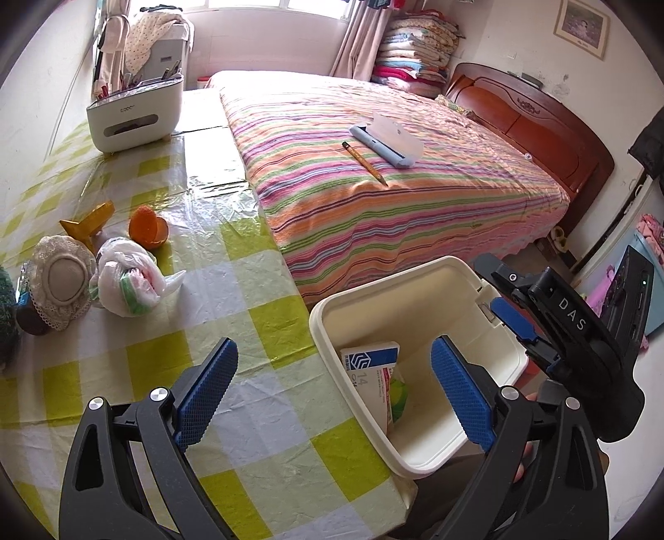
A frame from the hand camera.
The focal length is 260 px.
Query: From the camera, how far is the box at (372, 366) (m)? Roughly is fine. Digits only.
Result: 0.30
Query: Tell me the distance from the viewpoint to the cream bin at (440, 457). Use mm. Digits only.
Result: 145
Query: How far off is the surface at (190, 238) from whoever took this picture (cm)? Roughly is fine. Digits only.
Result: 24
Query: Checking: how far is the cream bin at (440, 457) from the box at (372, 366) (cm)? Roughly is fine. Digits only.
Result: 16
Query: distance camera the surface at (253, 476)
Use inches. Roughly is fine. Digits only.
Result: 5
